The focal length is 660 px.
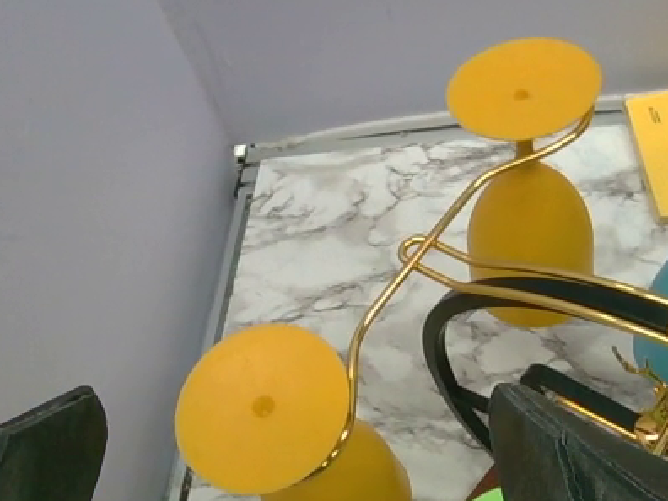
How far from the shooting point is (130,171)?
22.53 inches

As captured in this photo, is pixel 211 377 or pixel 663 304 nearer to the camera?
pixel 663 304

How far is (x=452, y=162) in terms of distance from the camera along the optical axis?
26.82 inches

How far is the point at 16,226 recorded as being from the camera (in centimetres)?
43.0

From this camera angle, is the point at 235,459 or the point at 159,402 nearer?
the point at 235,459

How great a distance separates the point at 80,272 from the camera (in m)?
0.49

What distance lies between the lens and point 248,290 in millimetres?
645

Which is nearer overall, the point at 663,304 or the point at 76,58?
the point at 663,304

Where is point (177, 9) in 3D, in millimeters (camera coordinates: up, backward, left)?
(232, -663, 152)

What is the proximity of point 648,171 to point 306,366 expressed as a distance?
0.46 meters

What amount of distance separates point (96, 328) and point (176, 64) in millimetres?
299

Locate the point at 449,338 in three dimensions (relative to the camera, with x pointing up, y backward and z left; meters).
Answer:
(-0.075, -0.561, -0.098)

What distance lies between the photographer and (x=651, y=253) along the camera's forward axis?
0.56 meters

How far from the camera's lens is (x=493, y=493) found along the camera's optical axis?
0.21 m

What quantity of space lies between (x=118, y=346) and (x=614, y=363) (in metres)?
0.40

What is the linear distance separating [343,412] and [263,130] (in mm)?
568

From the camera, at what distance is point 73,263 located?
0.48 m
